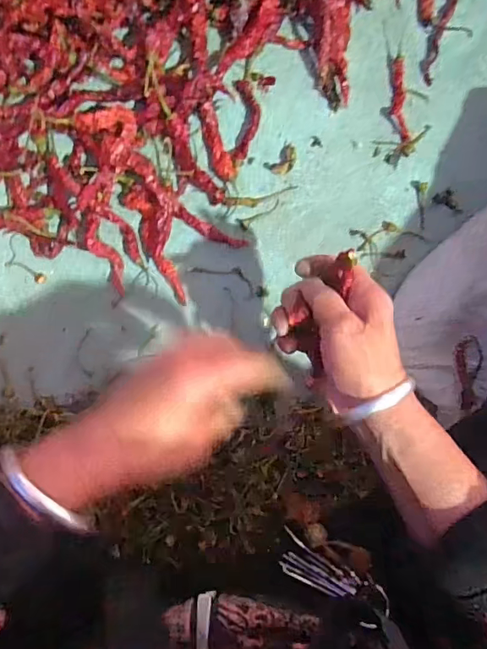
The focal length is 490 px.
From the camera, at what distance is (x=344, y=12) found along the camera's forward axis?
462mm

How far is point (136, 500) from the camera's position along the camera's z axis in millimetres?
404

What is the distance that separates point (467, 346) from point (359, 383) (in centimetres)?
20.9

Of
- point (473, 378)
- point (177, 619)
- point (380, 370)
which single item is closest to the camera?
point (177, 619)

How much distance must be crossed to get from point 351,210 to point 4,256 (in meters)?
0.325

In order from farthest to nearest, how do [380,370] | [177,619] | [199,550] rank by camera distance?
[199,550], [380,370], [177,619]

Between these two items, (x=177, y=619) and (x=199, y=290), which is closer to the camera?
(x=177, y=619)

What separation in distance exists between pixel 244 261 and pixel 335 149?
142mm

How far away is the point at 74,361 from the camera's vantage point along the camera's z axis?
44.2cm

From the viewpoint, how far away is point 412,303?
1.457ft

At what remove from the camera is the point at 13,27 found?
1.332 ft

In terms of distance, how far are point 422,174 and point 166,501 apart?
1.269 feet

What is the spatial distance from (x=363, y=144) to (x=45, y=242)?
31.6 centimetres

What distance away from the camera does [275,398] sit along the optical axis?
448 millimetres

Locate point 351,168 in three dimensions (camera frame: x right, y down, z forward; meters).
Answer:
(0.105, -0.152, 0.472)

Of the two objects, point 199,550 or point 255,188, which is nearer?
point 199,550

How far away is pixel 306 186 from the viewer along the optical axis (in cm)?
46.7

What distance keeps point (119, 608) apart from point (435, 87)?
552 millimetres

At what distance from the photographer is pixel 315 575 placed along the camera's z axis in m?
0.344

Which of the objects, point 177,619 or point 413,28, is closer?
point 177,619

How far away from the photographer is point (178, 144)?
0.434 metres

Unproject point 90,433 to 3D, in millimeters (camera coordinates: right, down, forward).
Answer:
(-87, 63, 277)

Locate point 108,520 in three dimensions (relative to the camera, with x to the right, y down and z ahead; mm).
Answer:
(-111, 161, 399)
